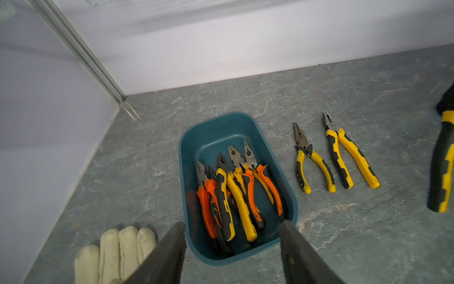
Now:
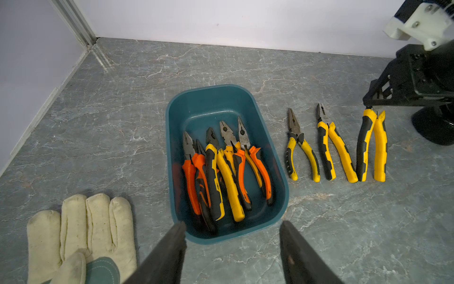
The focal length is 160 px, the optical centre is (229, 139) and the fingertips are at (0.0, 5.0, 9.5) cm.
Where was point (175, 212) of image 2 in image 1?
[190, 236]
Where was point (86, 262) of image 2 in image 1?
out of view
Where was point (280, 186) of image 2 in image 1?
[290, 201]
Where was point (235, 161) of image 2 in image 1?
[244, 181]
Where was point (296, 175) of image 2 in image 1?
[309, 187]
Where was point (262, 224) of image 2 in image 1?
[274, 239]
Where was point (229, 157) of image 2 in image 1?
[239, 178]
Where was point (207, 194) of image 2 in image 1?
[219, 216]
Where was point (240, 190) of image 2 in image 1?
[251, 209]
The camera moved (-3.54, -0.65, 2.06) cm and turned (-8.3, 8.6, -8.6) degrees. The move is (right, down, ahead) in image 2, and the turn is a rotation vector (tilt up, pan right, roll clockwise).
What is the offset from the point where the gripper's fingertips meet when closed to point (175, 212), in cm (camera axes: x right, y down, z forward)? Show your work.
Same point in image 1: (190, 236)
Lens distortion: small
With the camera's turn undone = (190, 236) rotated by (8.3, -8.6, 8.6) degrees = (155, 203)
Shift in x = 155 - 175 = -20 px
Pixels from centre = 155 - 229 = -74 px
Depth = (focal length * move right - pixels from centre * move ahead) / shift = (160 * (-3.54) - (-74) * 2.06) / (-20) = (-566.4 - (-152.44)) / (-20) = -413.96 / (-20) = 20.7 cm
Right of the camera: about -6.9 cm
Down from the camera: about 8.8 cm
Offset = (right, down, depth) - fingertips = (-6.9, 8.8, 20.7) - (0.0, 5.0, 9.5) = (-6.9, 3.8, 11.2) cm
If I closed now, would that point be between the fingertips? no
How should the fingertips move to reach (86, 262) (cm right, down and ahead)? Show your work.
Same point in image 1: out of view, so can't triangulate
Estimated depth: about 22.3 cm
Right of the camera: about -20.0 cm
Down from the camera: about 16.1 cm
Offset = (right, down, depth) - fingertips = (-20.0, 16.1, 22.3) - (0.0, 5.0, 9.5) = (-20.0, 11.1, 12.8) cm
If I closed now, would that point be between the fingertips? no
